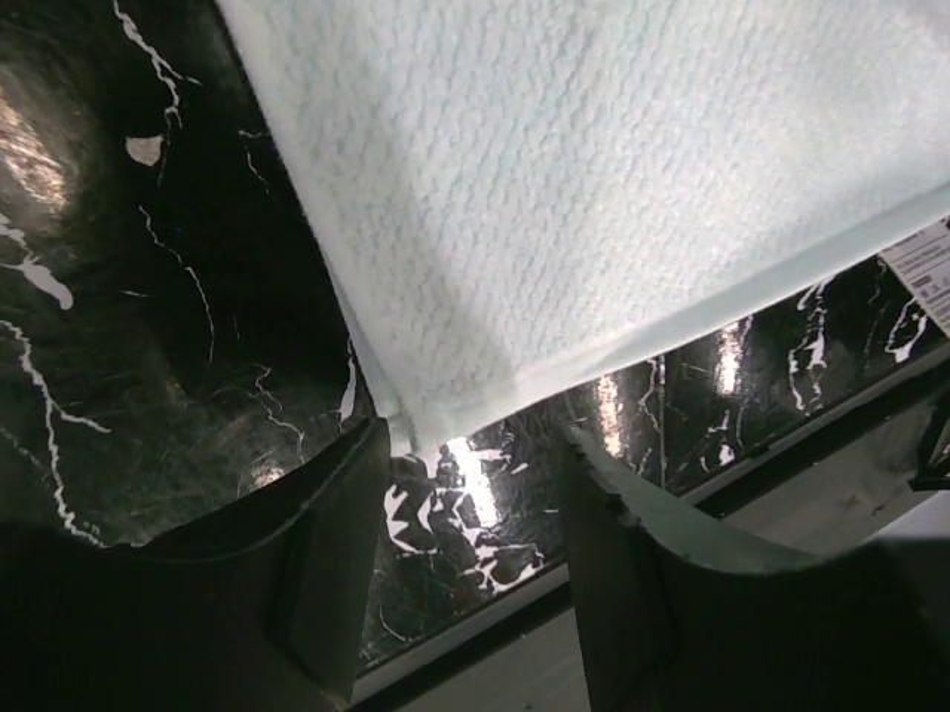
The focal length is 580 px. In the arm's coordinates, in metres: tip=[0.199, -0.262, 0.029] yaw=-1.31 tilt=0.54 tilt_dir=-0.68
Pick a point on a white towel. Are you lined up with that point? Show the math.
White towel: at (552, 189)
Spot straight below the gripper: (448, 408)
Offset right in the picture ≈ 0.027 m
Offset up in the picture ≈ 0.058 m
Picture right, in the arm's axes = (cos(yaw), sin(yaw)) = (cos(-1.31), sin(-1.31)) = (0.258, -0.966)
Picture up, in the arm's axes = (-sin(yaw), cos(yaw)) = (0.966, 0.258)
Move = offset right * picture right + offset up * picture up = 0.027 * (0.258, -0.966) + 0.058 * (0.966, 0.258) = (0.063, -0.011) m
New position = tip + move = (0.199, -0.262) + (0.063, -0.011) = (0.262, -0.273) m
Distance to move = sqrt(0.063^2 + (-0.011)^2) = 0.064 m
Lined up (within 0.02 m)? 0.064 >= 0.02, so no
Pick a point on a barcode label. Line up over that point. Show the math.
Barcode label: at (918, 258)
Spot straight below the gripper: (448, 408)
Offset right in the picture ≈ 0.211 m
Offset up in the picture ≈ 0.010 m
Picture right, in the arm's axes = (cos(yaw), sin(yaw)) = (cos(-1.31), sin(-1.31)) = (0.258, -0.966)
Picture up, in the arm's axes = (-sin(yaw), cos(yaw)) = (0.966, 0.258)
Move = offset right * picture right + offset up * picture up = 0.211 * (0.258, -0.966) + 0.010 * (0.966, 0.258) = (0.064, -0.201) m
New position = tip + move = (0.199, -0.262) + (0.064, -0.201) = (0.263, -0.463) m
Distance to move = sqrt(0.064^2 + (-0.201)^2) = 0.211 m
Lined up before moving (within 0.02 m)? 0.211 >= 0.02, so no
